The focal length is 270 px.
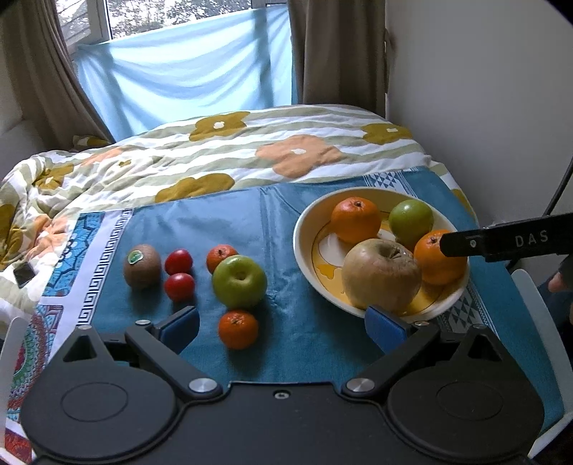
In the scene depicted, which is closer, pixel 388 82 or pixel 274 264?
pixel 274 264

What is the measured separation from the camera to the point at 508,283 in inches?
9.30

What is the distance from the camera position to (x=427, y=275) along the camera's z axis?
0.783 feet

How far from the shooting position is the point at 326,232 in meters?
0.322

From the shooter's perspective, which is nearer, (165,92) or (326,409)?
(326,409)

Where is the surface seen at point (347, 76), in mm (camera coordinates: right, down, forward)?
(359, -949, 1226)

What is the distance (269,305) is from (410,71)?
1.295 metres

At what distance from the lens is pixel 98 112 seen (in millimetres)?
1226

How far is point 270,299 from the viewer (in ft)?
0.884

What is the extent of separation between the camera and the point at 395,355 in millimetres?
75

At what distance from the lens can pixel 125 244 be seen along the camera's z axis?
1.131 ft

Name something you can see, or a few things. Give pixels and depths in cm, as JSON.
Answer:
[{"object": "blue cloth", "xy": [222, 221], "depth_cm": 36.2}, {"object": "small tangerine", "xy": [238, 329], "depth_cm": 21.9}, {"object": "kiwi", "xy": [141, 265], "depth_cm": 26.9}]

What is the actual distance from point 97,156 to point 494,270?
144.0cm

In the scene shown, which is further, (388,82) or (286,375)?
(388,82)

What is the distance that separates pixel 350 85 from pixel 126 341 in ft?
5.161

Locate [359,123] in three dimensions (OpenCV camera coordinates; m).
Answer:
(0.332, -0.534, 1.030)

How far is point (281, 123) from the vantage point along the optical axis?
103.1cm

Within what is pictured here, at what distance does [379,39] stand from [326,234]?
4.433 ft
